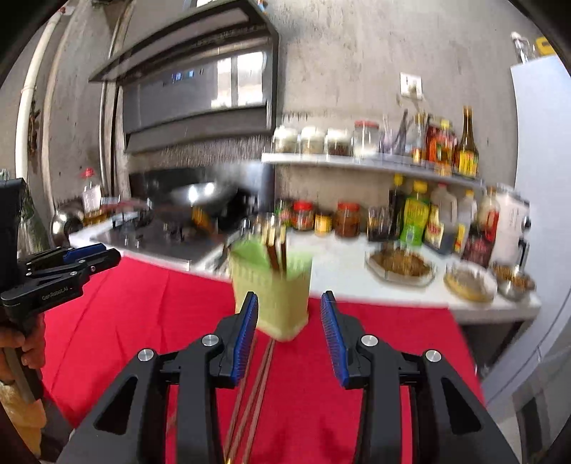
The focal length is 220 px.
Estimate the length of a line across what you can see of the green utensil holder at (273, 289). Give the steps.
True size ≈ 14.3 cm
Edge pixels: (232, 285), (309, 290)
Size in pixels = sqrt((309 - 232)^2 + (290 - 285)^2) = 77 px
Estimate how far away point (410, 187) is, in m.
0.709
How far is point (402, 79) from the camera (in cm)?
56.2
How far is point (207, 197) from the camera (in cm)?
86.5
